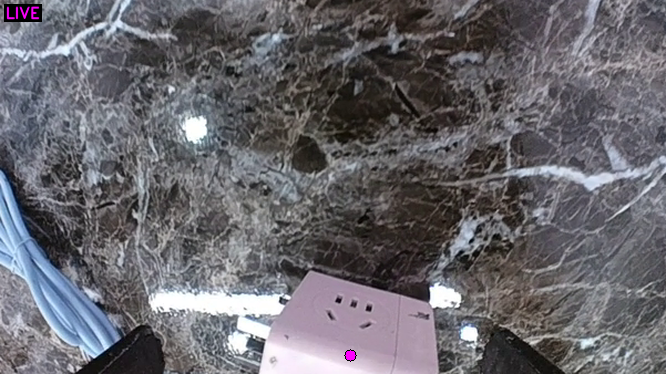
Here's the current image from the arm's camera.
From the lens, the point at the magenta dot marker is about 11.1 centimetres away.
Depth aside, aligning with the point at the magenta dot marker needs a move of 0.9 centimetres to the right and 1.6 centimetres down.
